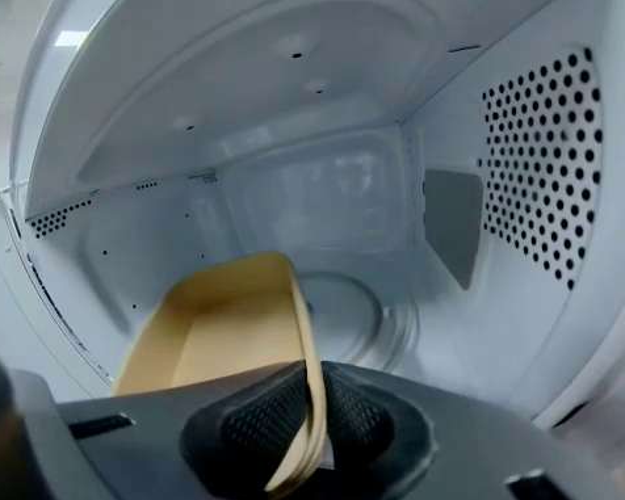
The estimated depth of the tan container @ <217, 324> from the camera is 6.3in.
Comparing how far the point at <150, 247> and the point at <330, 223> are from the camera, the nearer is the point at <150, 247>.
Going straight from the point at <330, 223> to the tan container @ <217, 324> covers 8.0in.
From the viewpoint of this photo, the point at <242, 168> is 11.4in away.
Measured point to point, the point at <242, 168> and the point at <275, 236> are 4.7in apart.
